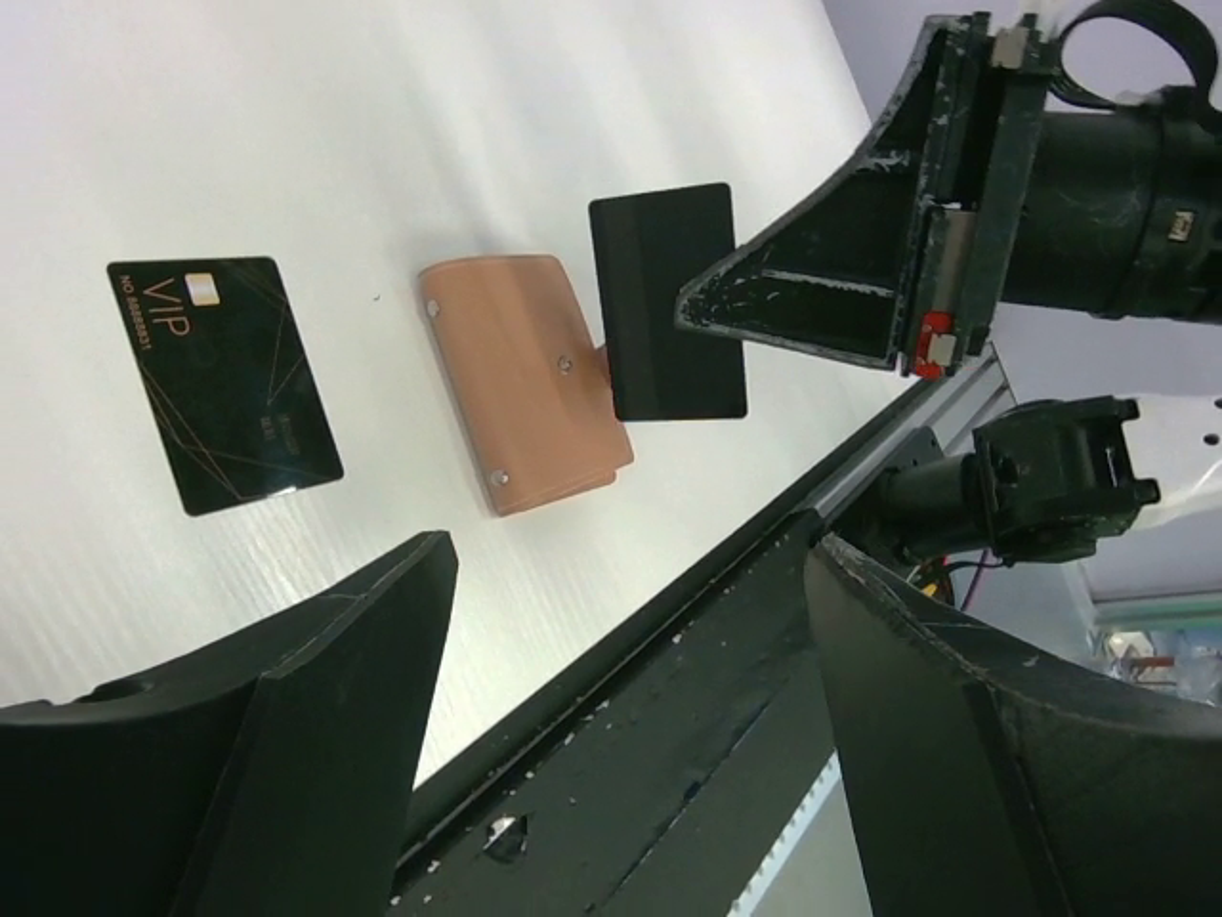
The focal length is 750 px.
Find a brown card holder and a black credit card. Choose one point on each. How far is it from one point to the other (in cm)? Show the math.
Brown card holder: pixel (524, 363), depth ~ 31.4 cm
Black credit card: pixel (226, 377), depth ~ 24.9 cm
Difference across the image ~ 9.3 cm
Depth difference = 31.4 - 24.9 = 6.5 cm
Total distance = sqrt(difference across the image**2 + depth difference**2) = sqrt(9.3**2 + 6.5**2) = 11.3 cm
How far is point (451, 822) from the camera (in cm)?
26.7
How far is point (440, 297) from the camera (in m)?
0.30
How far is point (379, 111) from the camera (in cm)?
31.5
